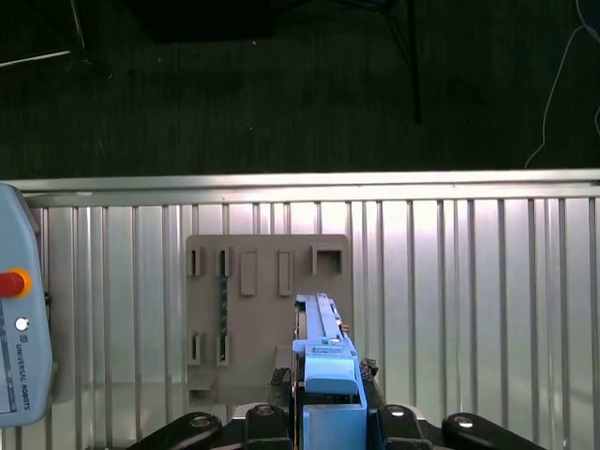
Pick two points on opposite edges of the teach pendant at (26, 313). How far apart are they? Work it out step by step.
True size ≈ 26.6 cm
Endpoints: (26, 204), (26, 425)
Apparent size = 425 - 204 = 221 px
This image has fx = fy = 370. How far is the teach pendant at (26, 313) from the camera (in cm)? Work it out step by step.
Depth = focal length × true size / apparent size = 370 × 26.6 / 221 = 44.5 cm
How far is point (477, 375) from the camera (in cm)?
47.7
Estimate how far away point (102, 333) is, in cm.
47.9
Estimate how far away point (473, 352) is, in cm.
47.7
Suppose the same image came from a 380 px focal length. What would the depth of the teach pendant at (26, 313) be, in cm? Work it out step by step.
Depth = focal length × true size / apparent size = 380 × 26.6 / 221 = 45.7 cm
